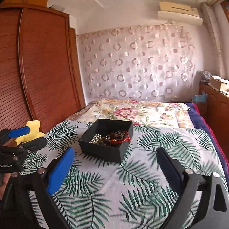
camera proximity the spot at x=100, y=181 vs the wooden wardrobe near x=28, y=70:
the spot at x=100, y=181
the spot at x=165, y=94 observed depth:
6.3 ft
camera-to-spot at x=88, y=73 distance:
7.2 ft
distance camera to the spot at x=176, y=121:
3.0 ft
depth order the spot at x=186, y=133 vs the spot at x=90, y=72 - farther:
the spot at x=90, y=72
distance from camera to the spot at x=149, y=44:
5.3 ft
